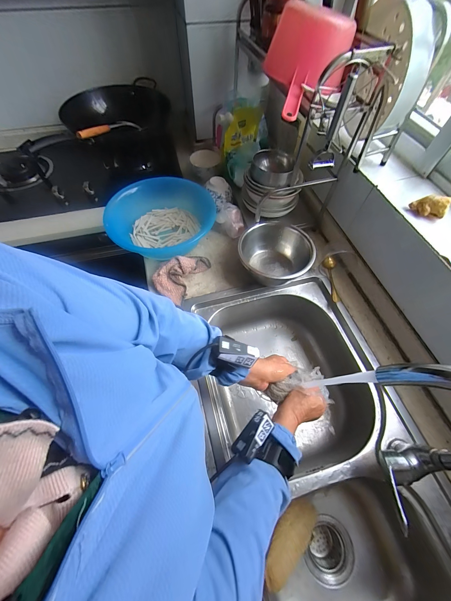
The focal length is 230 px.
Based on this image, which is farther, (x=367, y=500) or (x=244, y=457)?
(x=367, y=500)

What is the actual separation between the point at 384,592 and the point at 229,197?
3.424ft

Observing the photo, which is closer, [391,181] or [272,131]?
[391,181]

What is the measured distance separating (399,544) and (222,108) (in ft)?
4.234

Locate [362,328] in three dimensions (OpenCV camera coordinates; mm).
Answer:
(357, 72, 609)

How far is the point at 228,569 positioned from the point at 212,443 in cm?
24.7

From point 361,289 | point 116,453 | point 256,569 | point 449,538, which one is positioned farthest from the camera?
point 361,289

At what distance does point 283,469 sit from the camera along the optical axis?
34.4 cm

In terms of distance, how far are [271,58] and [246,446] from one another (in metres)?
0.707

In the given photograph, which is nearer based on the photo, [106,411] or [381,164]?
[106,411]

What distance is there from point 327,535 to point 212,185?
1.025 m

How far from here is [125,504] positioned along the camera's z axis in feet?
0.507

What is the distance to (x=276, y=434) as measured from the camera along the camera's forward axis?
14.41 inches

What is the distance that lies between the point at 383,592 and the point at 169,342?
0.704 metres

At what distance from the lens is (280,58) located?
1.524ft

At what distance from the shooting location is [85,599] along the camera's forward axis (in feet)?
0.386

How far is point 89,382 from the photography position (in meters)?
0.163

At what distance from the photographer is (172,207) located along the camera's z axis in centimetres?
78.2

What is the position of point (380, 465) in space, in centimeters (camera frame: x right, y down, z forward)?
(31.4, 33.6, 47.5)

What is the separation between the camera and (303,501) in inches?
20.64

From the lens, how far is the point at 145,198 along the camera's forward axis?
29.68 inches

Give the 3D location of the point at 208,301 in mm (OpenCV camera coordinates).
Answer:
(-46, 3, 635)

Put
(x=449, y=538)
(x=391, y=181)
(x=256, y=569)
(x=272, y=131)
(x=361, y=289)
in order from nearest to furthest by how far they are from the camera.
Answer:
(x=256, y=569) → (x=449, y=538) → (x=391, y=181) → (x=361, y=289) → (x=272, y=131)
